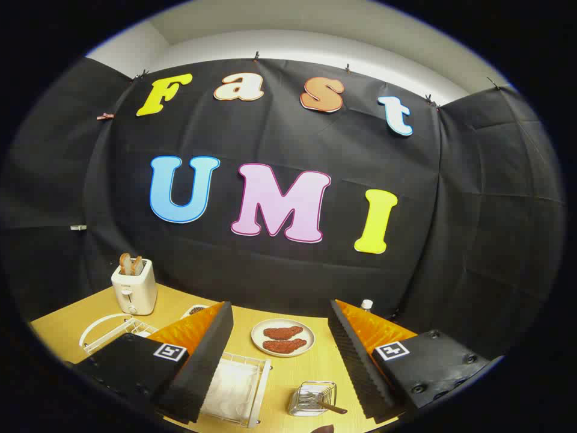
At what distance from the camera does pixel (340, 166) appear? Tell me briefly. From where the picture was taken, pixel (340, 166) is about 74.7 cm away.
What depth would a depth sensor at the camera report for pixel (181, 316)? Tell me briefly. From the viewpoint of this photo, pixel (181, 316) is 50.5 cm away.
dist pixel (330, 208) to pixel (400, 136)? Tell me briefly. The 3D distance between pixel (330, 208) and pixel (400, 136) comes to 55.3 cm.
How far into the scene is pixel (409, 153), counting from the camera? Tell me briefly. Looking through the camera, pixel (409, 153) is about 77.3 cm away.
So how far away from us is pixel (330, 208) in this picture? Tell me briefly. Pixel (330, 208) is at a depth of 75.5 cm.
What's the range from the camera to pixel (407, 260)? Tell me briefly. Looking through the camera, pixel (407, 260) is about 80.5 cm away.
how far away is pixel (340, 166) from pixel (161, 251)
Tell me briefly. Measured point to point, pixel (161, 251) and pixel (340, 166) are 84.5 cm apart.
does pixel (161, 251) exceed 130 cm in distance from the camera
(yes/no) No.
